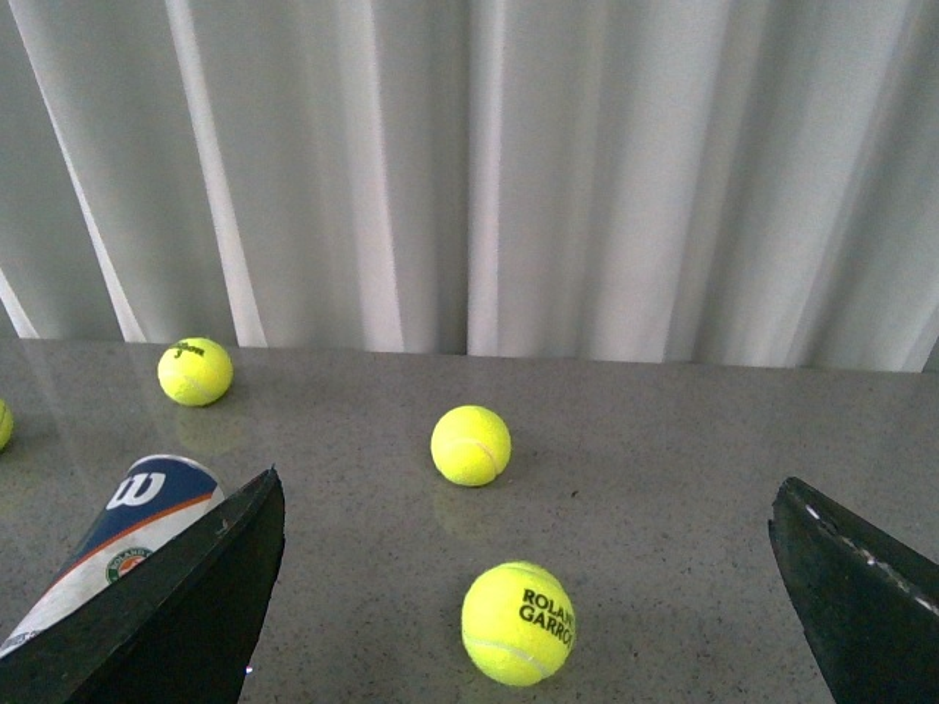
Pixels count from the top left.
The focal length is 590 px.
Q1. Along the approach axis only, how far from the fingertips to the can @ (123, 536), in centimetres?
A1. Around 17.9 centimetres forward.

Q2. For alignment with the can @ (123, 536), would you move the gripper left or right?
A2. Left!

